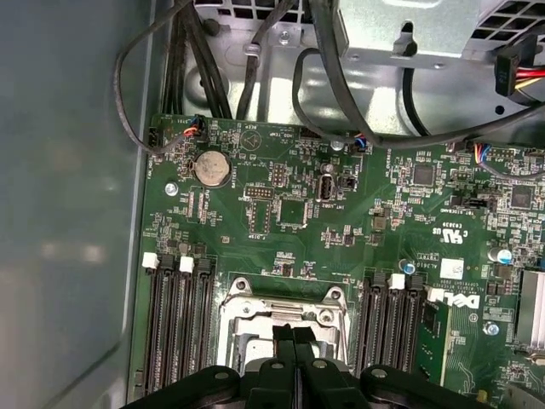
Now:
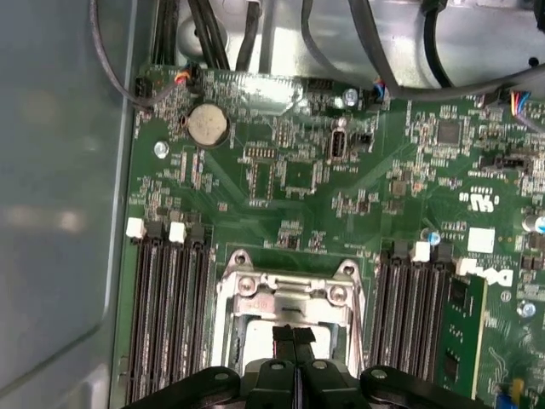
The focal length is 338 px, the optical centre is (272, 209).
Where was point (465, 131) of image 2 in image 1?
[438, 173]
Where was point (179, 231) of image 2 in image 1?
[188, 264]
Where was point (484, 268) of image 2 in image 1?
[455, 294]
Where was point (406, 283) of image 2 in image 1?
[385, 307]
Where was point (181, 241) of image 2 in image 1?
[190, 271]
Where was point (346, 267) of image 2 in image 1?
[333, 292]
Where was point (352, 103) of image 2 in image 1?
[339, 148]
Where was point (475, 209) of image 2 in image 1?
[447, 241]
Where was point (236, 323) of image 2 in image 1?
[237, 341]
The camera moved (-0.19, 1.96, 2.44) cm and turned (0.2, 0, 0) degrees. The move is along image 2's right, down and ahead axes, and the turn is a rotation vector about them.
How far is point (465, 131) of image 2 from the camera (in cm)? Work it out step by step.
In image 1: (438, 173)
Lens distortion: small
Corrected for the turn = (438, 173) rotated by (-0.2, 0, 0) degrees = (438, 174)
Shift in y = 174 - 131 = 43 px
Pixels from centre = 174 - 209 = -35 px
Depth = (focal length × move down - pixels from centre × move ahead) / shift = (338 × 1.96 - (-35) × 2.44) / 43 = (662.48 - (-85.4)) / 43 = 747.88 / 43 = 17.4 cm
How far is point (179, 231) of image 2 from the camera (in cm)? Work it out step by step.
In image 1: (188, 264)
Lens distortion: small
Corrected for the turn = (188, 264) rotated by (-0.2, 0, 0) degrees = (188, 265)
Shift in y = 265 - 231 = 34 px
Pixels from centre = 265 - 209 = 56 px
Depth = (focal length × move down - pixels from centre × move ahead) / shift = (338 × 1.96 - 56 × 2.44) / 34 = (662.48 - 136.64) / 34 = 525.84 / 34 = 15.5 cm
